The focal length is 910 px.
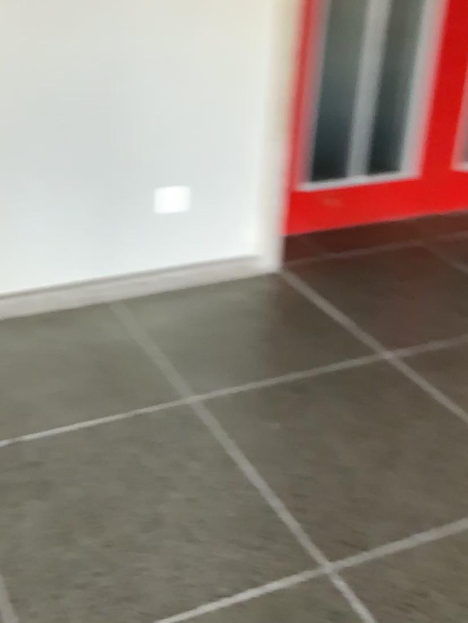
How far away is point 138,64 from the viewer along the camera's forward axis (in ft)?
9.11

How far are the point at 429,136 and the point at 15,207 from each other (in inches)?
71.4

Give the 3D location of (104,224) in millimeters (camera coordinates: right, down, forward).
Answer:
(-429, -287, 2984)

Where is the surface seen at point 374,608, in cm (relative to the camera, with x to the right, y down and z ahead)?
(29, 61, 196)

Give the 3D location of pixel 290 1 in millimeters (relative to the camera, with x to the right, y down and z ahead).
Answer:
(185, -1008, 2895)

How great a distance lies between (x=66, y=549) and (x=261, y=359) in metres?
0.98

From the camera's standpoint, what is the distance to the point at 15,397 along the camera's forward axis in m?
2.53

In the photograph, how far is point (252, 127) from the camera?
3.06m

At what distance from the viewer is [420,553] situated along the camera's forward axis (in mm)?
2120

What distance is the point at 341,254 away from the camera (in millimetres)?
3550

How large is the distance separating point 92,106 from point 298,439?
3.90 ft

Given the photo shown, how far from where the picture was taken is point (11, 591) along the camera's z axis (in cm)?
192

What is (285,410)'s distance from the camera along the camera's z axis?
259cm

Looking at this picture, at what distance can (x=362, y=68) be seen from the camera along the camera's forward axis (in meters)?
3.49

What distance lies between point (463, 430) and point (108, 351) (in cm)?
105

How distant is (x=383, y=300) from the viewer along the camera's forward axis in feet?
10.6

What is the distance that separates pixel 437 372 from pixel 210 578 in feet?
3.72

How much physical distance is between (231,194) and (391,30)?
0.98 m
